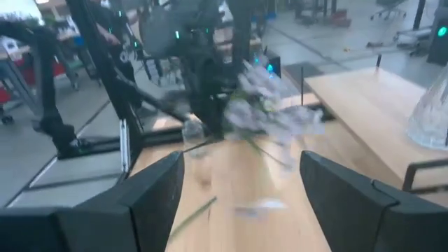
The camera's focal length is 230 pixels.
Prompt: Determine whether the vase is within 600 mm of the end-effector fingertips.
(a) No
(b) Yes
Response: b

